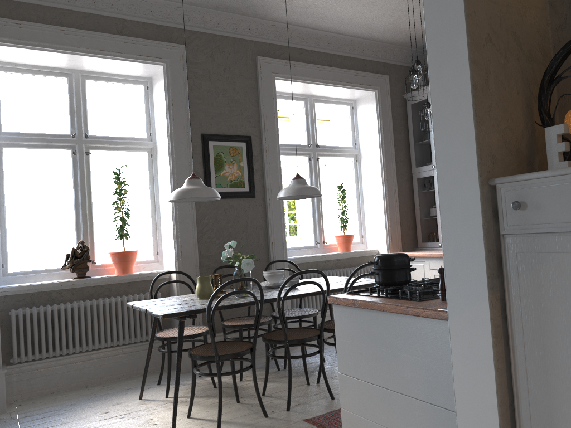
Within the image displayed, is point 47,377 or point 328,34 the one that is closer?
point 47,377

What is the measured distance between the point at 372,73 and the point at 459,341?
4.65 metres

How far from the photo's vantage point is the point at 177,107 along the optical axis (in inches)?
177

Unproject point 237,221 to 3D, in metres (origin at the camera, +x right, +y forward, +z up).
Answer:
(-0.67, 4.78, -0.07)

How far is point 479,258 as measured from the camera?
156 centimetres

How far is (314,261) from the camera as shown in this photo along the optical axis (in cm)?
548

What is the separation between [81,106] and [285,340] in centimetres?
284

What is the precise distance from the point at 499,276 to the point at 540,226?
0.22m

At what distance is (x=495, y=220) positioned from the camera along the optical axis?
1.57 m

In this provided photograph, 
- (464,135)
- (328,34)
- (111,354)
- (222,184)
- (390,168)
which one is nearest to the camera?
(464,135)

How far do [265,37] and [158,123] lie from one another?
143 cm

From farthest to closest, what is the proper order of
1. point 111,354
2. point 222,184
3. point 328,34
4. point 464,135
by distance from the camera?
point 328,34 → point 222,184 → point 111,354 → point 464,135

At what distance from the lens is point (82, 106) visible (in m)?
4.46

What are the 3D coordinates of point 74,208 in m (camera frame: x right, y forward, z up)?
(-2.06, 4.38, 0.05)

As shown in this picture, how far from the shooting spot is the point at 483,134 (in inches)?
61.7

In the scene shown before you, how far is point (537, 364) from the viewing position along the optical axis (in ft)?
4.78

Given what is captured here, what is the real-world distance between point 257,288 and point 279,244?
36.2 inches

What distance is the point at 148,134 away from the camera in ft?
15.6

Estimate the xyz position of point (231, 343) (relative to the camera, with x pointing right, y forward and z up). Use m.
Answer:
(-0.52, 3.40, -0.89)

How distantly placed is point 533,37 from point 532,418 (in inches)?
50.3

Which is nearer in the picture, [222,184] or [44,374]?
[44,374]

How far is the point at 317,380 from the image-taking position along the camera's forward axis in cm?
378
